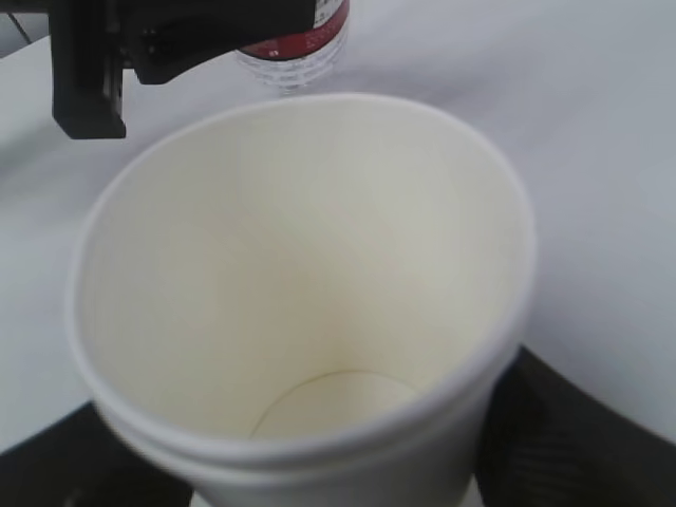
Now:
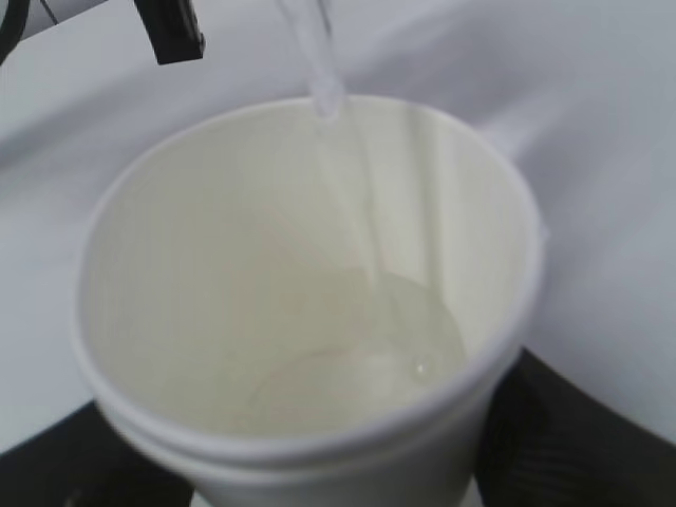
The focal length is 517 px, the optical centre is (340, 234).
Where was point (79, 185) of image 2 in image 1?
[55, 205]
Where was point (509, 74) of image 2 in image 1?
[478, 82]
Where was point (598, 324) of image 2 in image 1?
[567, 326]
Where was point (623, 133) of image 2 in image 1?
[589, 138]
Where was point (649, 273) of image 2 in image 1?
[615, 274]
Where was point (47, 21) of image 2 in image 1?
[21, 41]
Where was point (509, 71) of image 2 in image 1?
[478, 79]
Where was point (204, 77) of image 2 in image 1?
[179, 93]
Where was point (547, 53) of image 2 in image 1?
[515, 61]
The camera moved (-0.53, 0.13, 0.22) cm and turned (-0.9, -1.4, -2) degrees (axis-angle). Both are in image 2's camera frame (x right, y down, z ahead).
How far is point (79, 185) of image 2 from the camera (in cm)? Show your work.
In image 1: (55, 205)
Lens distortion: small
With the camera's turn undone = (55, 205) rotated by (0.9, 1.4, 2) degrees = (72, 188)
Disparity in x = 72 - 79 = -7 px, too small to triangulate
Depth by eye ≈ 32.7 cm
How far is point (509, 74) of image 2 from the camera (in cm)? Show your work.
In image 1: (478, 82)
Lens distortion: small
With the camera's turn undone = (478, 82) rotated by (0.9, 1.4, 2) degrees = (498, 77)
Disparity in x = 498 - 509 = -11 px
Pixels from centre = 498 - 340 = 158 px
Depth = (focal length * move right - pixels from centre * move ahead) / disparity = (517 * (-0.53) - 158 * 0.22) / (-11) = (-274.01 - 34.76) / (-11) = -308.77 / (-11) = 28.1 cm
